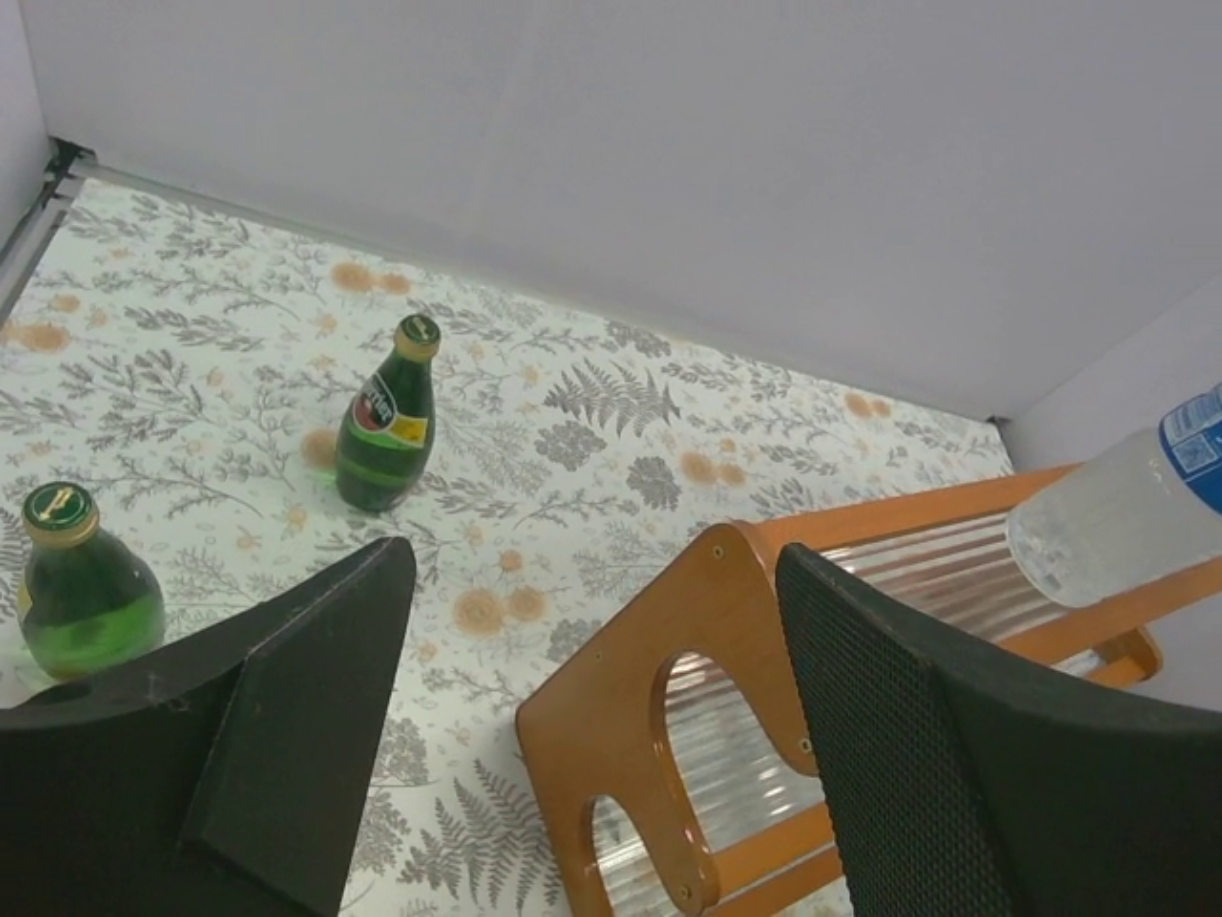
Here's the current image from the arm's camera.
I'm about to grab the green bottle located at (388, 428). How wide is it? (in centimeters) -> Best guess: 5.8 cm.
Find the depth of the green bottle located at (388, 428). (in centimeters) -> Depth: 51.0 cm.
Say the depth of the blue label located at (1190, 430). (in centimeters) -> The camera is 33.7 cm from the blue label located at (1190, 430).
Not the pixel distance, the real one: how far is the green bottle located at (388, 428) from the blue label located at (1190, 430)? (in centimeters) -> Estimated: 44.7 cm.
